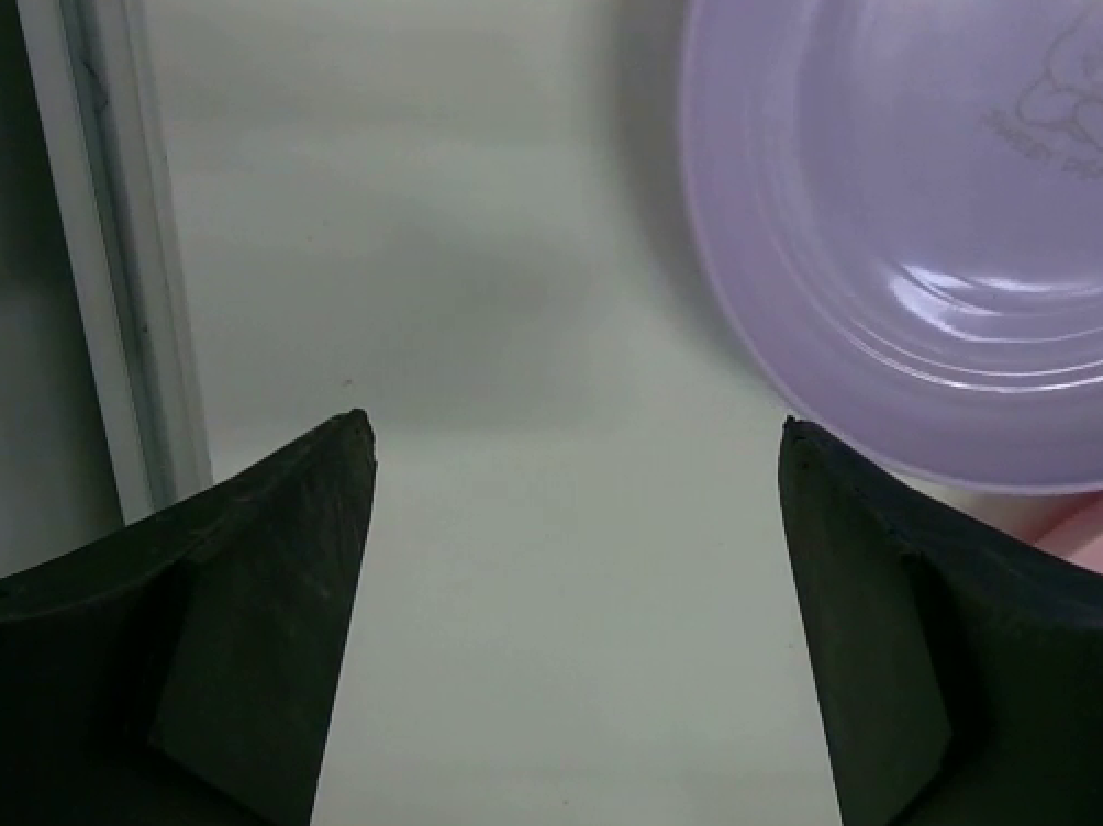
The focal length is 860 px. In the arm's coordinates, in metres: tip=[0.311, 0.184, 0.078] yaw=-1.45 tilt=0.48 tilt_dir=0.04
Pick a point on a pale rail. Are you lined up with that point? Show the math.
Pale rail: at (97, 179)
Spot straight below the gripper: (581, 300)
Gap right in the picture ≈ -0.115 m
Gap up in the picture ≈ 0.032 m
Picture right, in the arm's axes = (cos(yaw), sin(yaw)) = (cos(-1.45), sin(-1.45)) = (0.121, -0.993)
Picture up, in the arm's axes = (-sin(yaw), cos(yaw)) = (0.993, 0.121)
Move = gap right × picture right + gap up × picture up = -0.115 × (0.121, -0.993) + 0.032 × (0.993, 0.121) = (0.018, 0.118) m
New position = tip + move = (0.311, 0.184) + (0.018, 0.118) = (0.329, 0.302) m
Distance to move = √(0.018² + 0.118²) = 0.119 m
Lined up (within 0.02 m)? 0.119 ≥ 0.02, so no
